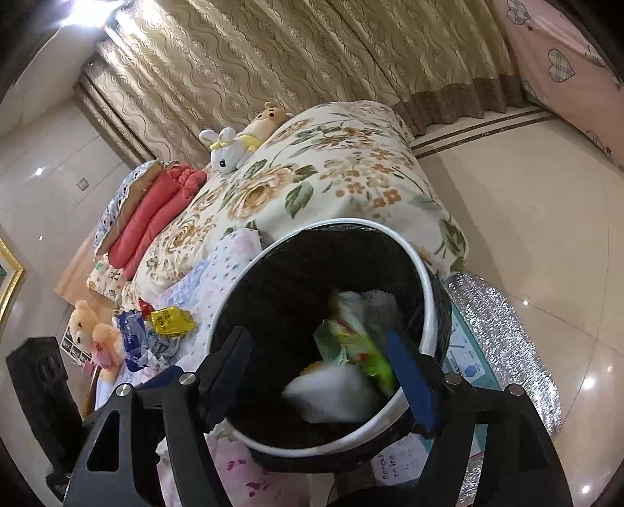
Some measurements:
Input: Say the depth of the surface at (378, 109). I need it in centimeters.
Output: Close to 81.5cm.
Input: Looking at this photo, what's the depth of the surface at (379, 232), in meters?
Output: Approximately 0.185m.
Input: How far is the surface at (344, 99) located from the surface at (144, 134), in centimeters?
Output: Just about 146.2cm.
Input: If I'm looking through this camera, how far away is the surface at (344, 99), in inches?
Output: 44.3in from the camera.
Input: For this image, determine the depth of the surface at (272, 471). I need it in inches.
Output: Roughly 5.6in from the viewpoint.
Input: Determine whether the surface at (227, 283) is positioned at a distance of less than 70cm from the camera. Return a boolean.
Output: True
